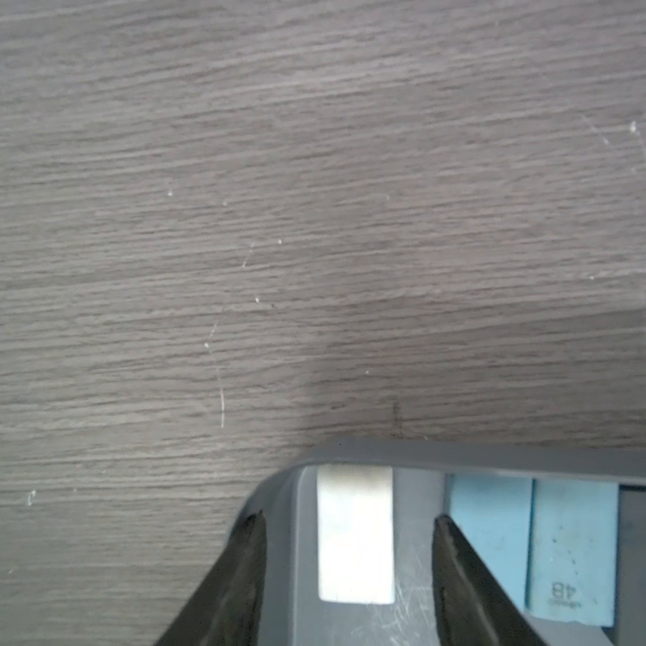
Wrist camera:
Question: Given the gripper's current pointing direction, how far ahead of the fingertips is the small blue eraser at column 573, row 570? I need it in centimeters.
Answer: Estimated 0.6 cm.

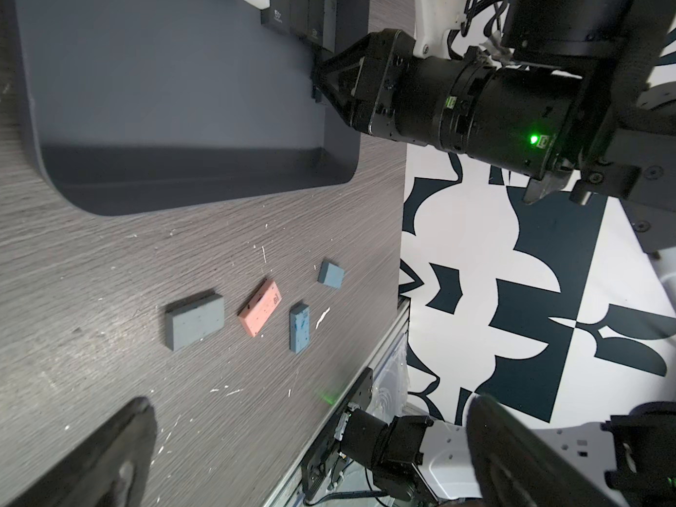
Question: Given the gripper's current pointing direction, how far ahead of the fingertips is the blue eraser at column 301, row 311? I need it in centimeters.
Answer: Estimated 22.1 cm.

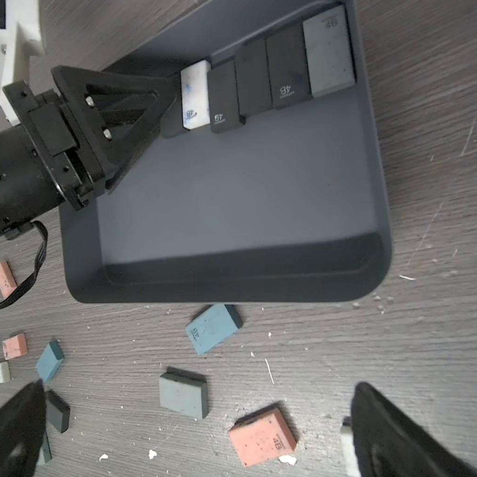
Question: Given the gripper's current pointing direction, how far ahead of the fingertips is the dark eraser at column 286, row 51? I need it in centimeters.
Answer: Estimated 17.3 cm.

